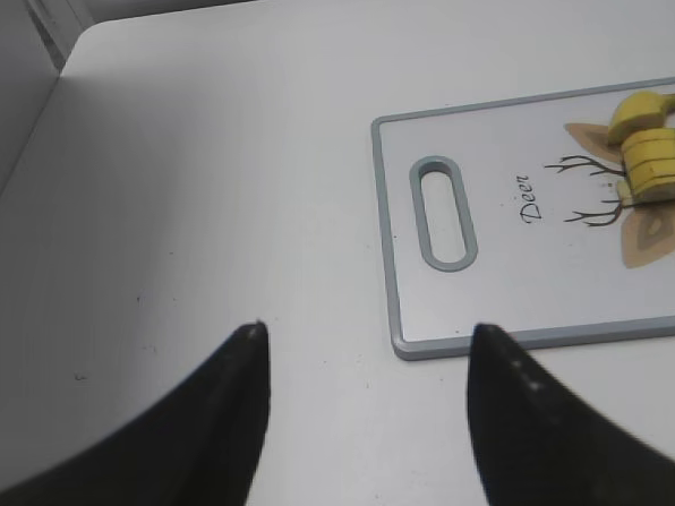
Counting only the direction the gripper points, the board at column 566, row 267 is ahead of the jaw tips by 9.3 inches.
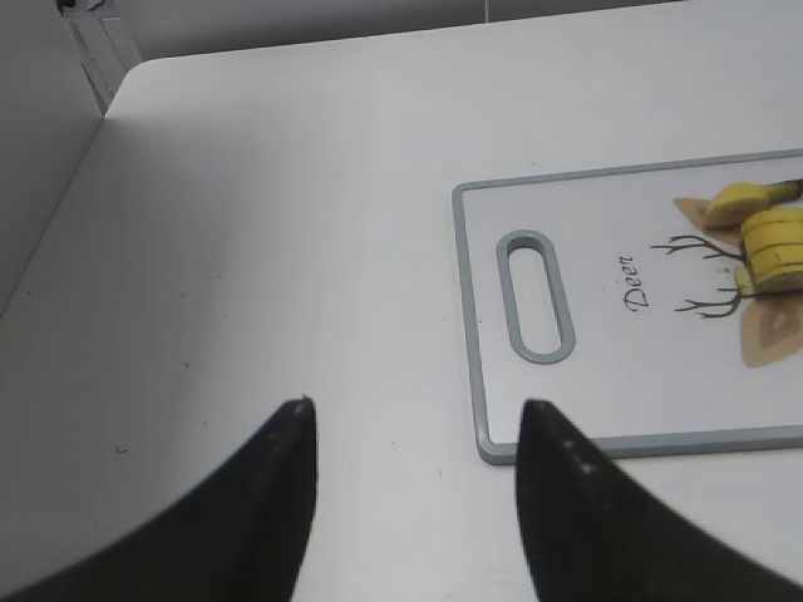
Counting only the direction the gripper points, the board at column 665, row 364 is ahead of the jaw tips by 8.8 inches.
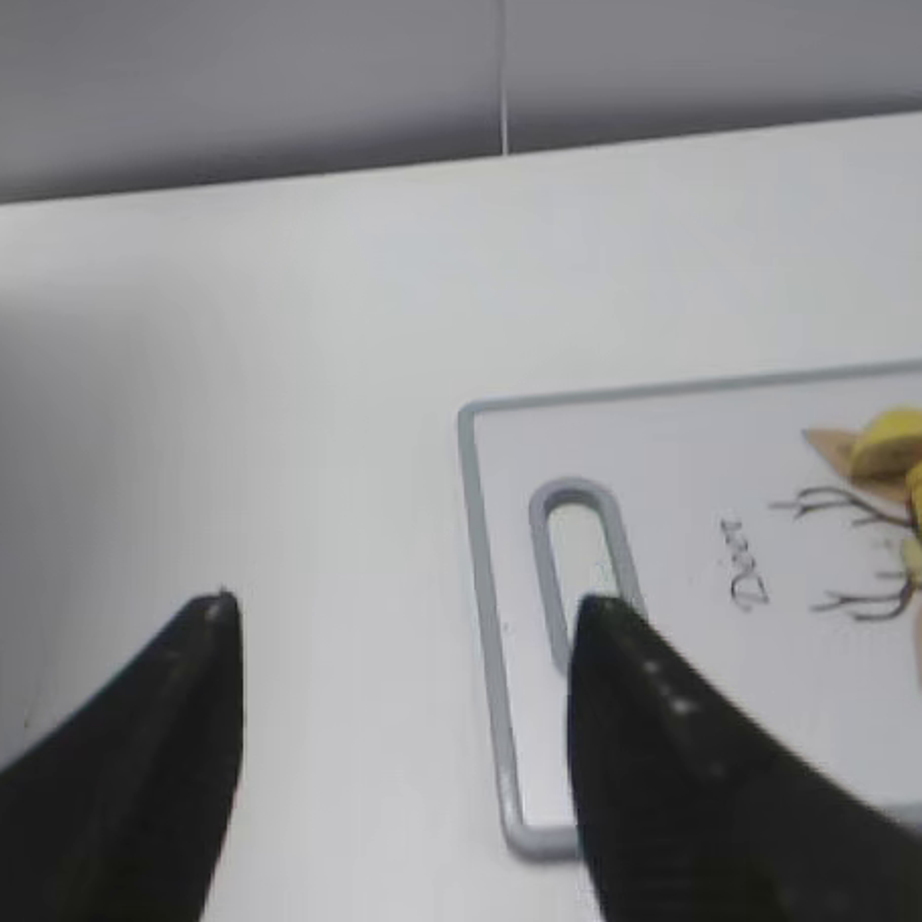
Counting only the direction the gripper points, the board at column 661, row 497 is ahead of the jaw tips by 11.9 inches.
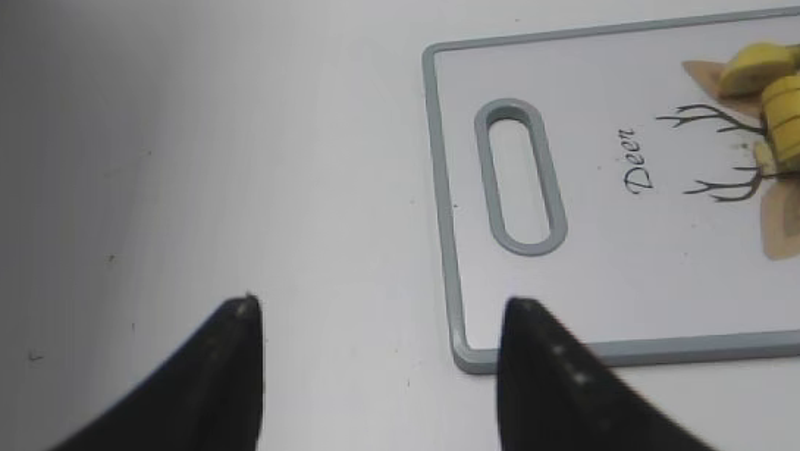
Counting only the direction the gripper points, the board at column 653, row 269 is ahead of the jaw tips by 8.5 inches.
